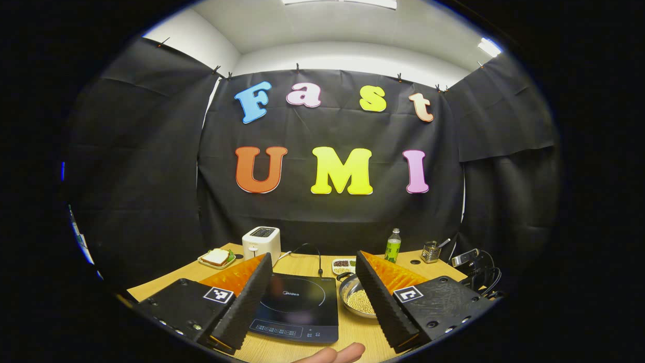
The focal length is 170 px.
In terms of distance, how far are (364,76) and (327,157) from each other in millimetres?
809

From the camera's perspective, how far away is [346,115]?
932 mm

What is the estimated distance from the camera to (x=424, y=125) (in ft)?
3.046

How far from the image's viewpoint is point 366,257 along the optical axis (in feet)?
0.426

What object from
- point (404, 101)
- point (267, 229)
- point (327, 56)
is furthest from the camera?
point (327, 56)

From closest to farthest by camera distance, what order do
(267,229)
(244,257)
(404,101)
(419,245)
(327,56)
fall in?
(244,257) → (267,229) → (419,245) → (404,101) → (327,56)

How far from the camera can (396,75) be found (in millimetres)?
1106

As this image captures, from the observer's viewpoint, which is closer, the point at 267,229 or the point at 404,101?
the point at 267,229

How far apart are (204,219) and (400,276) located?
42.09 inches

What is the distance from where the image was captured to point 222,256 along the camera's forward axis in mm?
515

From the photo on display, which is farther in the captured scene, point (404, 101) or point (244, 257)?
point (404, 101)

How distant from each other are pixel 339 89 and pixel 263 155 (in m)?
0.705

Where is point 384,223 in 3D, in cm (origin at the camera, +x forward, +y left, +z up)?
(87.0, -35.2, -27.1)

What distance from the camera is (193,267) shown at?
40.6 cm

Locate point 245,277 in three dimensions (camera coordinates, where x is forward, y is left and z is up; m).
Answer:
(0.091, 0.054, -0.078)

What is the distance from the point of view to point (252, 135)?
0.901 meters

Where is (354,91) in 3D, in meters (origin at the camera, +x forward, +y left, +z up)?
(0.960, -0.224, 0.692)

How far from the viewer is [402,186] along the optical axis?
88.2 centimetres

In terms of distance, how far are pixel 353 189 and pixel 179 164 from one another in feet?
3.327

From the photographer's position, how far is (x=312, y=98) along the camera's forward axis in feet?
3.088

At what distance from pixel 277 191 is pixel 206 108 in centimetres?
85.0

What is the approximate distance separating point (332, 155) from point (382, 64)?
1.230 metres

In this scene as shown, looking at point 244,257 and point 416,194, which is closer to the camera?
point 244,257
